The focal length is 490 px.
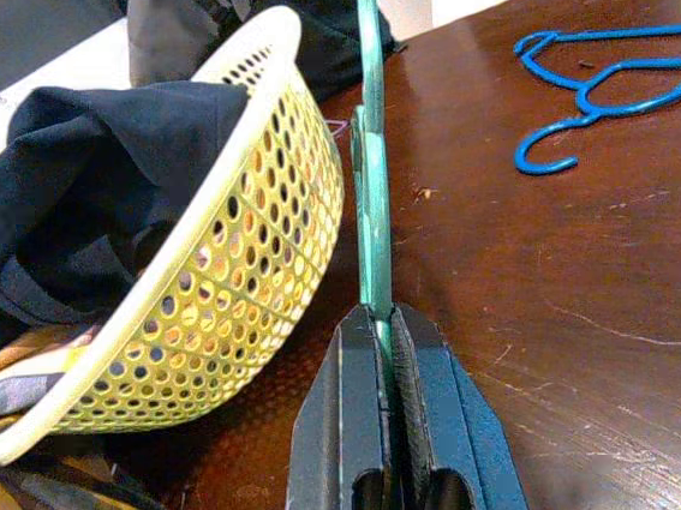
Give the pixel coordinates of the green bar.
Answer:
[371,191]

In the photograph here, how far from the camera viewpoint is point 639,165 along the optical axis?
24.8 centimetres

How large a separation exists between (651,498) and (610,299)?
80 mm

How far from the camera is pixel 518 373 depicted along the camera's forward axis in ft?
0.634

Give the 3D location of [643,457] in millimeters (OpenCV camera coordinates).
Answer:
(94, 63, 148)

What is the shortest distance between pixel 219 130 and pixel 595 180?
21.7cm

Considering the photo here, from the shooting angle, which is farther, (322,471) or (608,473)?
(608,473)

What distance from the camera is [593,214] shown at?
23.9cm

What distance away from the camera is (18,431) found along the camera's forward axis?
0.176 meters

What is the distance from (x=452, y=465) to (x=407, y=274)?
219 millimetres

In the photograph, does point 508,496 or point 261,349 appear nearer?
point 508,496

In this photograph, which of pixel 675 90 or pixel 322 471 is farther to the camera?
pixel 675 90

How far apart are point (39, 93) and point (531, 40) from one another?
0.409m

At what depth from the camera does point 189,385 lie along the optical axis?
20.3cm

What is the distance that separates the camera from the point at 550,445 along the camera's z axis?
0.165 metres

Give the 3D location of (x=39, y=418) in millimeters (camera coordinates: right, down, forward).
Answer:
(-109, 59, 174)

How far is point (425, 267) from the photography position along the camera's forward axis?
27.8 centimetres

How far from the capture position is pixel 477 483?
0.063 meters
